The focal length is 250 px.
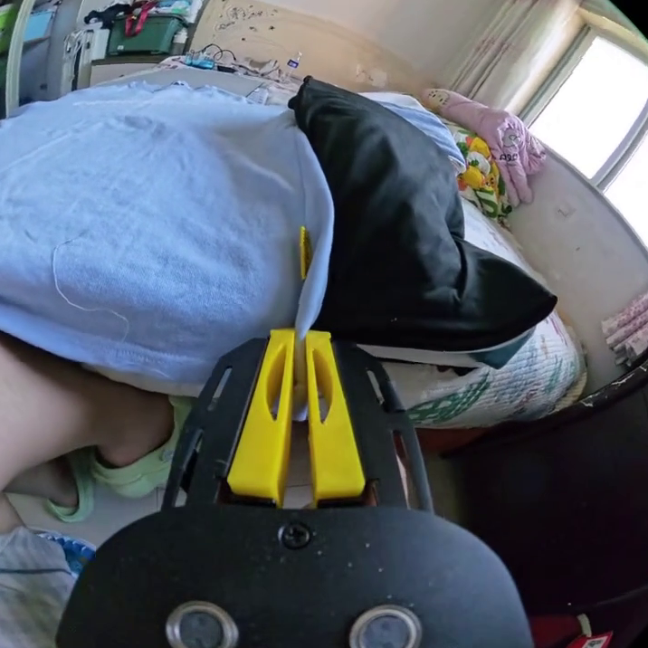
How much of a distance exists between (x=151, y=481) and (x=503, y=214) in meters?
2.59

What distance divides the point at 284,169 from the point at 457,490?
4.634 ft

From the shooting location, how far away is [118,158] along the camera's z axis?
234mm

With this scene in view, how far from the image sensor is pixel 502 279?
352mm

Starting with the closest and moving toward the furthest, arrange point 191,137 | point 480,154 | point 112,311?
point 112,311
point 191,137
point 480,154

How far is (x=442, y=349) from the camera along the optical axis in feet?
1.12

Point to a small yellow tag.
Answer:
(304,252)

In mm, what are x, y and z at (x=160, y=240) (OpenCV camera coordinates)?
(-169, -91, 227)

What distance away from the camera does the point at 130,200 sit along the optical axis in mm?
227

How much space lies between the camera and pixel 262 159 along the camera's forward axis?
1.065ft

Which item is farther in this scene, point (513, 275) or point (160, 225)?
point (513, 275)

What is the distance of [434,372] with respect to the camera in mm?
468

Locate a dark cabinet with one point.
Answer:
(587, 487)

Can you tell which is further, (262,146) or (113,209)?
(262,146)

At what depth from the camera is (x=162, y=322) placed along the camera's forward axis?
0.23 meters

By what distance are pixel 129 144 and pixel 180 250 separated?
233mm

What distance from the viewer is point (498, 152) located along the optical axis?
4.338 ft

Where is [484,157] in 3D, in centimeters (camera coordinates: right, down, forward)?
(110.6, -113.6, 134.9)
